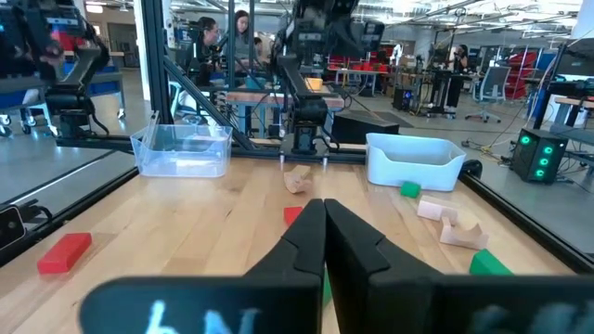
Q1. Compared with the small green block at <485, 265>, which side is the red block at <60, 258> on in the image, left or right?
A. right
B. left
A1. B.

Q2. Which vertical direction in the image takes the gripper away from the red block at <60, 258>, down or up?
A. down
B. up
A2. B.

Q3. In the camera frame, which vertical direction should the end effector take to reach the small green block at <485, 265>: down or up?
A. up
B. down
A3. B.

